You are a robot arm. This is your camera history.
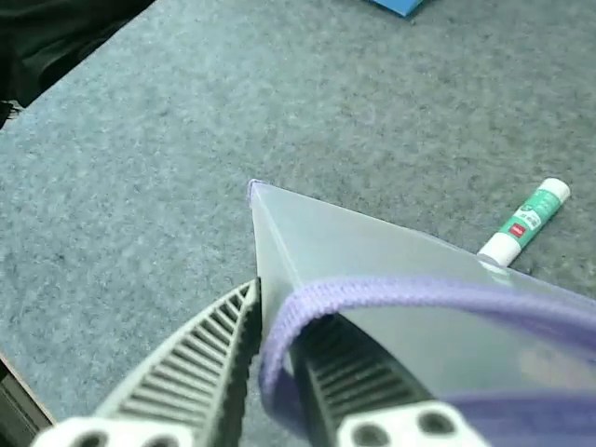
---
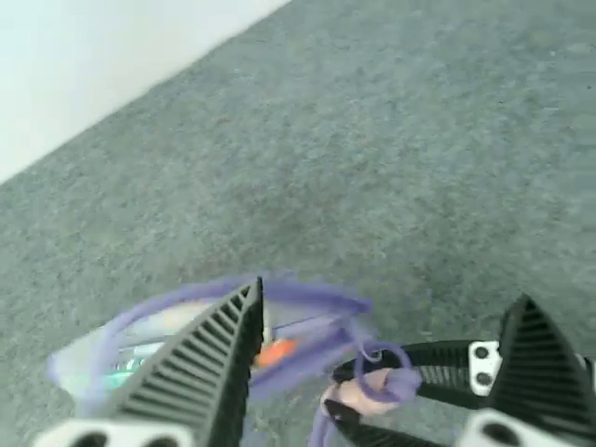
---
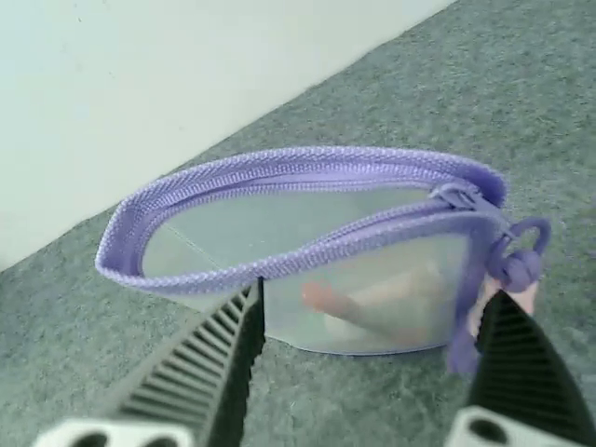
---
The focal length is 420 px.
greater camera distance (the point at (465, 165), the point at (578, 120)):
The point at (578, 120)
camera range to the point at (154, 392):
81 mm
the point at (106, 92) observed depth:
425 mm
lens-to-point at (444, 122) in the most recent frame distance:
420 mm
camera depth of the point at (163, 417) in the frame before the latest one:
78 mm
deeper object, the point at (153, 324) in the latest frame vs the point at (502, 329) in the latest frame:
The point at (153, 324) in the latest frame
